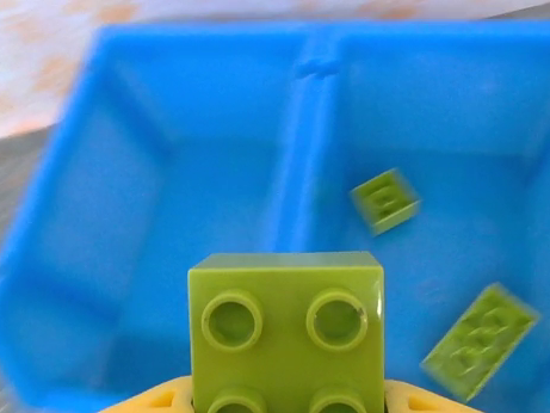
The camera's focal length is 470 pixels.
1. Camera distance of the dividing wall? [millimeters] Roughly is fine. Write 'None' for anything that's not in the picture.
237 mm.
